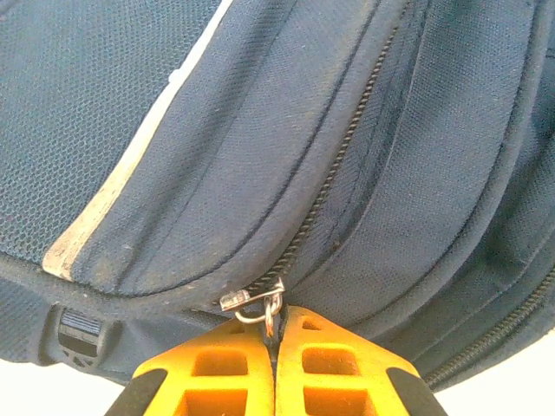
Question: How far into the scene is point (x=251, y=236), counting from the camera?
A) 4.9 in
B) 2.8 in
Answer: B

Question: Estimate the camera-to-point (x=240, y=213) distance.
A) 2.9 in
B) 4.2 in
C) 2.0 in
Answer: A

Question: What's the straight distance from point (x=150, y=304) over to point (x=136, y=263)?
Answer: 0.4 in

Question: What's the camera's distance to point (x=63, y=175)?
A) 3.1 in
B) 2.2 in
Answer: A

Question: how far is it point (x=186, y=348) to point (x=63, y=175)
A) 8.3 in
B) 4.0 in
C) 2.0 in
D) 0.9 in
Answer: C

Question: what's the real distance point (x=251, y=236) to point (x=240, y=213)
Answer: 0.2 in

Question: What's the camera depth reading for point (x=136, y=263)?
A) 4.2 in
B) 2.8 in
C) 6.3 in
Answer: B

